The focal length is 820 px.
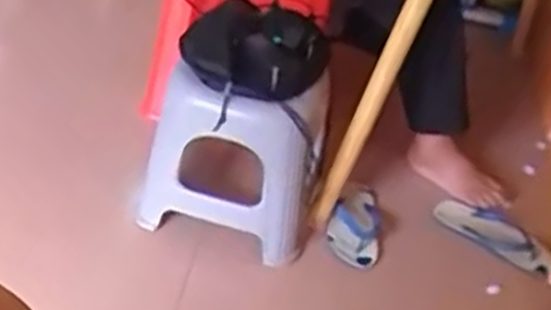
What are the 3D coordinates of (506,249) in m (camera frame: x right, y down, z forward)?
(0.449, 0.186, 1.634)

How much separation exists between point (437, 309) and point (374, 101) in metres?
0.416

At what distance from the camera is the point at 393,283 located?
1.631 metres

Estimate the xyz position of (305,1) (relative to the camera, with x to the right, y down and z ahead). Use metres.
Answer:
(0.055, -0.280, 1.500)

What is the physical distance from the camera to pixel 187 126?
4.582 ft

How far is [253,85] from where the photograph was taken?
52.74 inches

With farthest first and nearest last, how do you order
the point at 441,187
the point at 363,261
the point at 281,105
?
the point at 441,187 → the point at 363,261 → the point at 281,105

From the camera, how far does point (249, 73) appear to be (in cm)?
134.3

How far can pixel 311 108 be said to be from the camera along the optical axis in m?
1.402

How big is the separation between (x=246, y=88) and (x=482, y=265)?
0.625 meters

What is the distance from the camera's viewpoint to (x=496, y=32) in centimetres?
249.6

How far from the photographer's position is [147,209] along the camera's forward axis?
151.5 cm

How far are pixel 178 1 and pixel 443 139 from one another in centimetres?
61.2

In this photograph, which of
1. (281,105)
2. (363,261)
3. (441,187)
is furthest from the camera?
(441,187)

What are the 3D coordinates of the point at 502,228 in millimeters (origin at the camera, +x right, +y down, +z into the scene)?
(449, 146, 1663)

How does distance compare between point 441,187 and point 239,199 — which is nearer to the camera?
point 239,199

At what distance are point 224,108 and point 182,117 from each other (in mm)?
99

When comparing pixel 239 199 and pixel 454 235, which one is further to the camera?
pixel 454 235

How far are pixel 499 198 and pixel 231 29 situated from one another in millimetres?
703

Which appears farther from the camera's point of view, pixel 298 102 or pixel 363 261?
pixel 363 261

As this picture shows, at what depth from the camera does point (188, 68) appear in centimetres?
135.6

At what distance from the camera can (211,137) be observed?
1.377 metres
